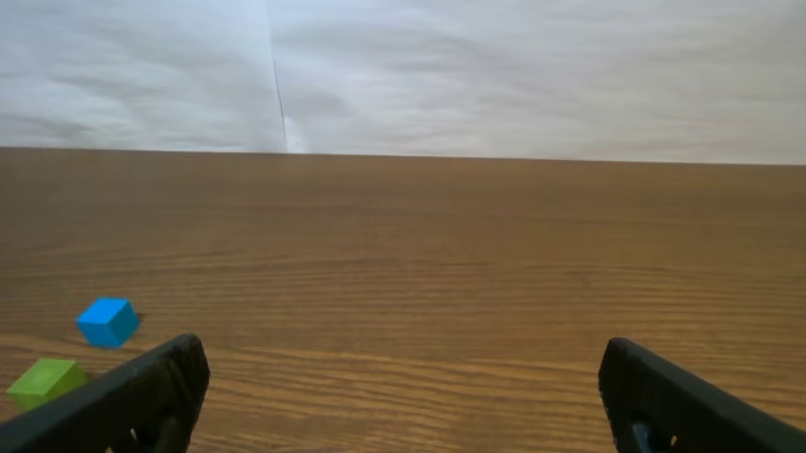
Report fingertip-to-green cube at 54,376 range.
The distance from the fingertips to the green cube at 54,376 is 28.6 centimeters.

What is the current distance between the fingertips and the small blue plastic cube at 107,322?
The small blue plastic cube at 107,322 is located 30.9 centimeters from the end effector's fingertips.

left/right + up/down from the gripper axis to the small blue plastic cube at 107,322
The sideways and vertical offset from the gripper's axis to the small blue plastic cube at 107,322 is 22.6 centimeters left and 13.5 centimeters down.

